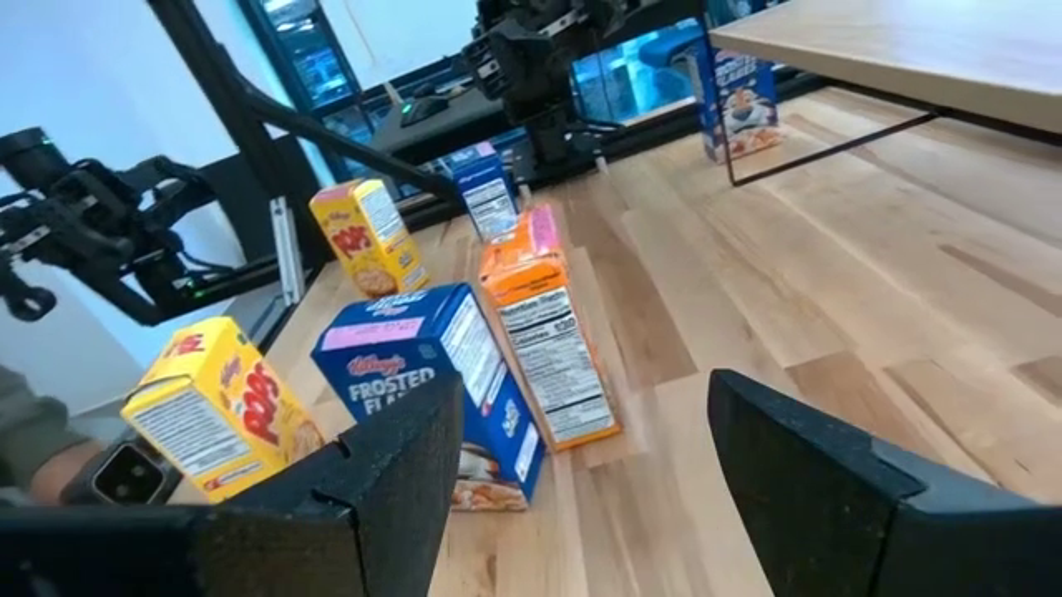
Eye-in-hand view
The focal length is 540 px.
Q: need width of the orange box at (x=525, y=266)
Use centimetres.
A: 3.5 cm
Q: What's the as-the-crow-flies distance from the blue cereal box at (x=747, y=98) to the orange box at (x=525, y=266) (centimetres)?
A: 42.2 cm
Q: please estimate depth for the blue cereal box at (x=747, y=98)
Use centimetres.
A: 55.8 cm
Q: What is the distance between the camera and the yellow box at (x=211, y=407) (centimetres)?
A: 28.3 cm
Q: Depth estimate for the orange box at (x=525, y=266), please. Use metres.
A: 0.256 m
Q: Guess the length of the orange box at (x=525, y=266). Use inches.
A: 5.0 in
